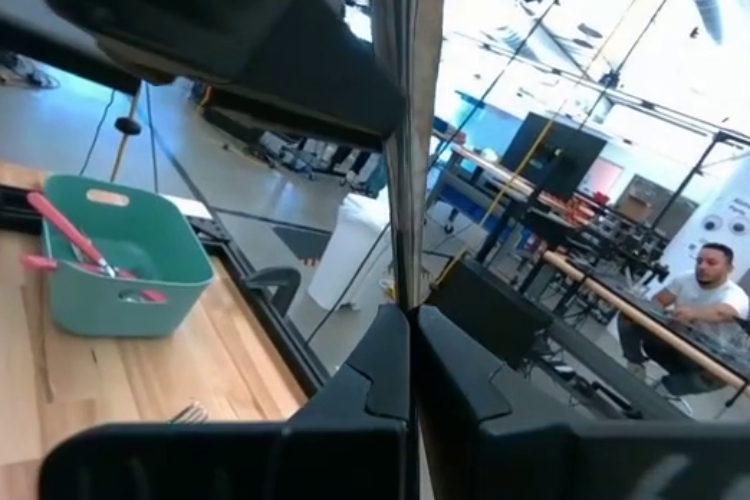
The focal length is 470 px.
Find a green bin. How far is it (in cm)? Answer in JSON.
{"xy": [138, 232], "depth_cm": 59.6}
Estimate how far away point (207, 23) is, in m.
0.106
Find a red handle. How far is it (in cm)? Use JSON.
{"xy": [39, 203], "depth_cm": 47.9}
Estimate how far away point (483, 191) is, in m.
4.229
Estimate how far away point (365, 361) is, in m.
0.076
